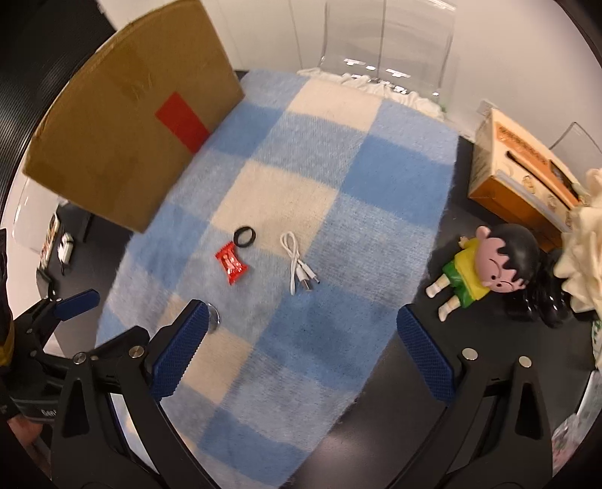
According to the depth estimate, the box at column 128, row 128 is 19.1 cm from the camera.
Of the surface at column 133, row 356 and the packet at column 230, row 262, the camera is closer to the surface at column 133, row 356.
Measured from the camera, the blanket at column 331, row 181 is 27.6 cm away.
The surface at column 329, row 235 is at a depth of 25.9 cm.
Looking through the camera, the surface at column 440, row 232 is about 24.5 cm away.
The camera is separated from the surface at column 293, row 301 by 24.6 cm.
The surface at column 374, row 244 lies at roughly 25.0 cm from the camera.
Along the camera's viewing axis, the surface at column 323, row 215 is 26.7 cm out.
